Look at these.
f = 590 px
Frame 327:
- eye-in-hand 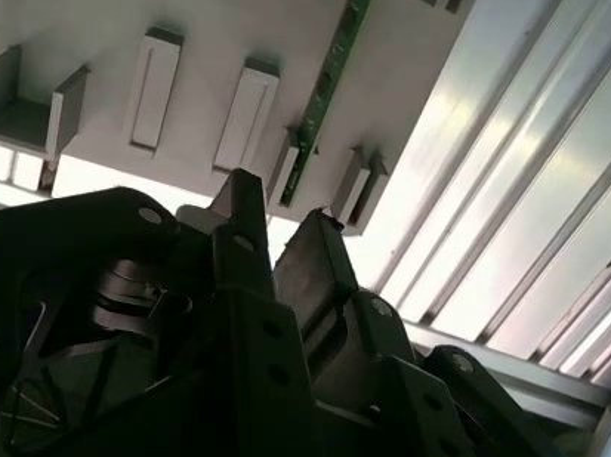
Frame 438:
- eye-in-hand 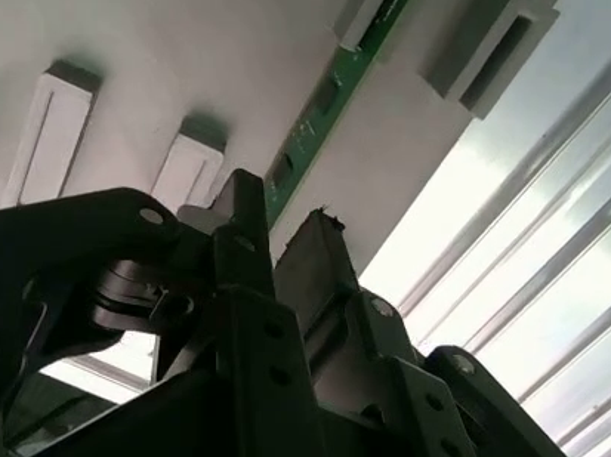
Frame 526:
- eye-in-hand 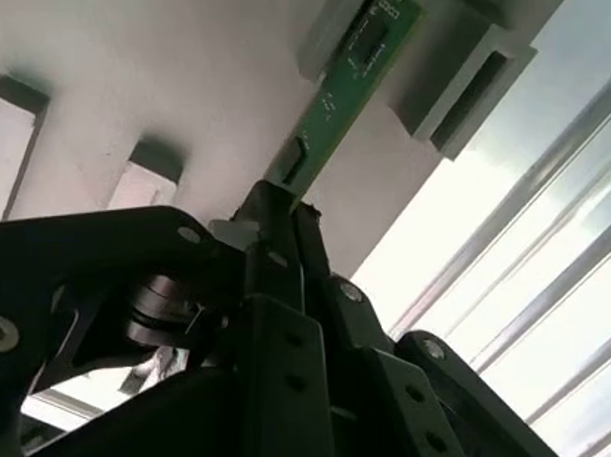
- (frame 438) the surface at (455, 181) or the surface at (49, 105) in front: the surface at (49, 105)
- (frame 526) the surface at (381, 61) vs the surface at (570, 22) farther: the surface at (570, 22)
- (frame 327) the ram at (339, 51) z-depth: 26.7 cm
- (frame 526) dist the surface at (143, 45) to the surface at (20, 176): 5.9 cm
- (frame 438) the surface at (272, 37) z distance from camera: 19.1 cm
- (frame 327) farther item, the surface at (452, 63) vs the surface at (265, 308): the surface at (452, 63)
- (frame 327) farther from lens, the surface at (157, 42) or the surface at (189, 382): the surface at (157, 42)
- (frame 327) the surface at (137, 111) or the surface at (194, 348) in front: the surface at (194, 348)
